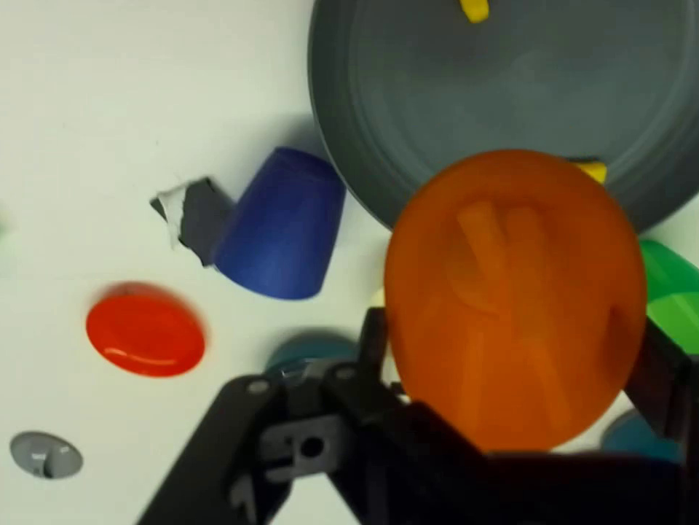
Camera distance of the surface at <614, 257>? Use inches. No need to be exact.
6 inches.

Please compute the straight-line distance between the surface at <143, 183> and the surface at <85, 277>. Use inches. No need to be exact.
5 inches.

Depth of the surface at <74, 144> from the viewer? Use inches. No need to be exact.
15 inches.

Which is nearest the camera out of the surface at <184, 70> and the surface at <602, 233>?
The surface at <602, 233>.

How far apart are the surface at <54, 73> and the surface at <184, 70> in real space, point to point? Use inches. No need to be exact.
3 inches.

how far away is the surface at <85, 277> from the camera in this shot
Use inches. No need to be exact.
18 inches.

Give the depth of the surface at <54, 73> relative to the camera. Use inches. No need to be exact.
14 inches.

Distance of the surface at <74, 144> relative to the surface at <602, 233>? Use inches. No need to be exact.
14 inches.

